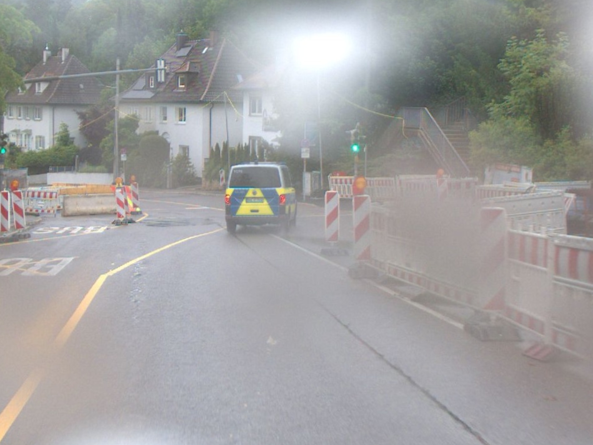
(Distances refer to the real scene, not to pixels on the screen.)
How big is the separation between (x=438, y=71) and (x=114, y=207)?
17.7m

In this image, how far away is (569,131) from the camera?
32275 mm

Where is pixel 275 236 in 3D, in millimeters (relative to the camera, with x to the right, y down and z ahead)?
(-580, 361, 26908)

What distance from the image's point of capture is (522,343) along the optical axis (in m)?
10.3

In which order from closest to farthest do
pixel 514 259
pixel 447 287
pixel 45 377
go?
pixel 45 377, pixel 514 259, pixel 447 287

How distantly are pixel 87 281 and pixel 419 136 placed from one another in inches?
1347

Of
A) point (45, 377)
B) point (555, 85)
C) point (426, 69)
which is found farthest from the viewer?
point (426, 69)

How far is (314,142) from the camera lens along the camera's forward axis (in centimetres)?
4971

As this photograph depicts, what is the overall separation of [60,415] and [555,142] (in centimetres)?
2778

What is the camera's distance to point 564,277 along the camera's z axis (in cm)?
928

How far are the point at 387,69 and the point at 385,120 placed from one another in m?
4.41

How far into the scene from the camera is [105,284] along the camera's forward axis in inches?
594

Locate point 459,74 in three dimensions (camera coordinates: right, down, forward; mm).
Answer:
(7382, -6456, 46466)

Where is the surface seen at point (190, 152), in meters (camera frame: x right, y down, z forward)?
(-8.10, -5.15, 77.02)

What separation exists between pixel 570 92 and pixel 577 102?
0.40 metres

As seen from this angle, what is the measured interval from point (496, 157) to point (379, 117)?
21772mm

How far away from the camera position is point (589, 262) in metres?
8.75

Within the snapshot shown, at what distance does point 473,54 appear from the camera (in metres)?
50.2

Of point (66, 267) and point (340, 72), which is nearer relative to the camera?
point (66, 267)

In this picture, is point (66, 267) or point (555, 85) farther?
point (555, 85)

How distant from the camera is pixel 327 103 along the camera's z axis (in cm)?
5411

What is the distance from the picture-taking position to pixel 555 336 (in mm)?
9462
